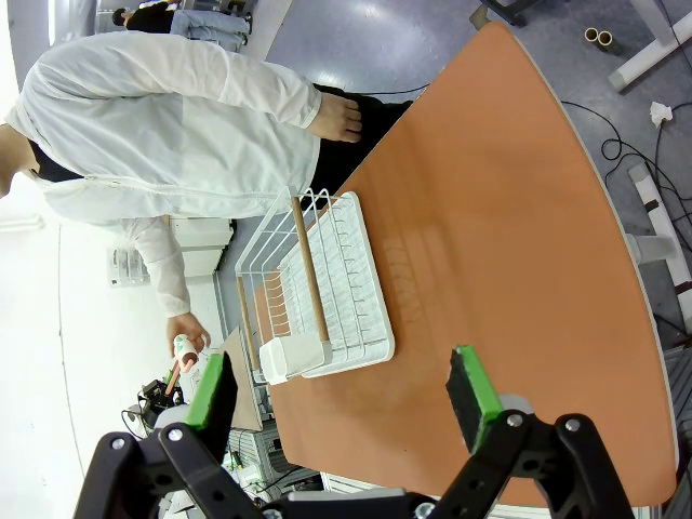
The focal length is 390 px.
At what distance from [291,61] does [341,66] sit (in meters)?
0.91

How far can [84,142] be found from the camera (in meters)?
0.59

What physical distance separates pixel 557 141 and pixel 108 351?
3.98 m

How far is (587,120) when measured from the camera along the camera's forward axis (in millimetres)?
1025

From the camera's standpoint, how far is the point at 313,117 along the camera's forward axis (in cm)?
68.5

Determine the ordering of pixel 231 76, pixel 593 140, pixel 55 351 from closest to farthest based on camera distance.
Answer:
1. pixel 231 76
2. pixel 593 140
3. pixel 55 351

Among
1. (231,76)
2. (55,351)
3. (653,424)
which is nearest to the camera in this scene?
(653,424)

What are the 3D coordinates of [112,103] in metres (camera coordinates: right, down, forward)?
(-0.431, -0.302, 0.588)

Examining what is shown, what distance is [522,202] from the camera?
1.419ft

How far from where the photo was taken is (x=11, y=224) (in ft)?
9.83

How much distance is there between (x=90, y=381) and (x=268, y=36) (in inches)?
147.36

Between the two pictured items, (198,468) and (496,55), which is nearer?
(198,468)

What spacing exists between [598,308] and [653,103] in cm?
91.3

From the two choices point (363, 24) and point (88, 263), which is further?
point (88, 263)

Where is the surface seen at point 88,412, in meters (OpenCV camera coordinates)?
(-2.420, 1.360, 2.923)

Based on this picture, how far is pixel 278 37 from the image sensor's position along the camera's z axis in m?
3.41

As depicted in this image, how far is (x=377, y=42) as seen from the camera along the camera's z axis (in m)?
2.07

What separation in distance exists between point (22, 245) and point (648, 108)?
15.760 feet

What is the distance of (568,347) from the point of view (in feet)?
1.25

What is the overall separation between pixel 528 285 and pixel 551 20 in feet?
3.99

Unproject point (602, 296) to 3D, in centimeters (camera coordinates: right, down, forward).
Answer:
(26.5, 3.1, 34.5)

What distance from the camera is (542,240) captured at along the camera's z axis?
16.19 inches

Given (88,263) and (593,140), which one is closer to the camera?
(593,140)
